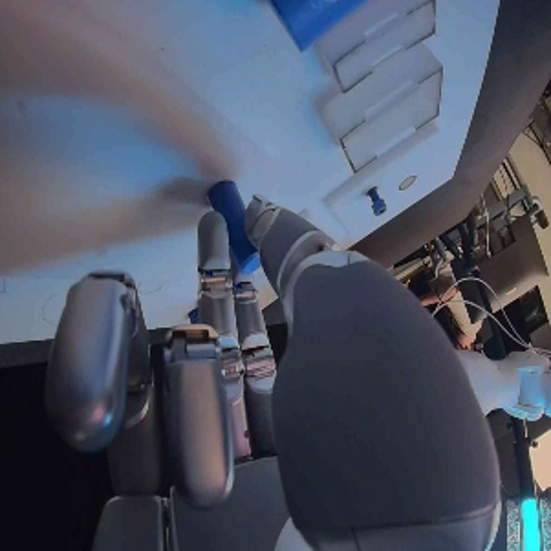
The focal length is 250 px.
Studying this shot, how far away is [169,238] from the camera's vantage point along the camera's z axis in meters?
0.164

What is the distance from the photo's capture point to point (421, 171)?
0.228m

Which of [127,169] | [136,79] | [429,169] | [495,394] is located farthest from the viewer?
[495,394]

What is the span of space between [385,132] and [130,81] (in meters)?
0.133

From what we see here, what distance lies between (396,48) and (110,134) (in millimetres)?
129

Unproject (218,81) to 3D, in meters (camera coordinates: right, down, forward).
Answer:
(-0.025, -0.066, 0.093)

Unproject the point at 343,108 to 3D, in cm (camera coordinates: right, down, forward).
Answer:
(3.3, -6.9, 11.4)

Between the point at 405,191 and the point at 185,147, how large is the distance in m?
0.238

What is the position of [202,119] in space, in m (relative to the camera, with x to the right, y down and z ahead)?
(-0.034, -0.058, 0.105)

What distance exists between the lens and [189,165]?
12.3cm

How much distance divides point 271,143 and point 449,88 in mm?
137

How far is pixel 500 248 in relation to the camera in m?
1.072

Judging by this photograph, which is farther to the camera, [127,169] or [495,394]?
[495,394]

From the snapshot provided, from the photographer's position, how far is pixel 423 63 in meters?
0.094

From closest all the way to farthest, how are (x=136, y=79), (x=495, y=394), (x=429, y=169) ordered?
(x=136, y=79) < (x=429, y=169) < (x=495, y=394)

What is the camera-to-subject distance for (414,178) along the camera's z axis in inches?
8.88

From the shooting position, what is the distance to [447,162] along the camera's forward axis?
0.237m

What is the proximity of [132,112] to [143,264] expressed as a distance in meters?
0.106

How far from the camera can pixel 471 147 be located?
9.40 inches

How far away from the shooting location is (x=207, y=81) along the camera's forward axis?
0.091m

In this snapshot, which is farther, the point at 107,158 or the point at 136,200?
the point at 136,200

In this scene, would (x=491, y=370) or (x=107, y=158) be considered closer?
(x=107, y=158)

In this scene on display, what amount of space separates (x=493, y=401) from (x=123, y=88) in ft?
1.748
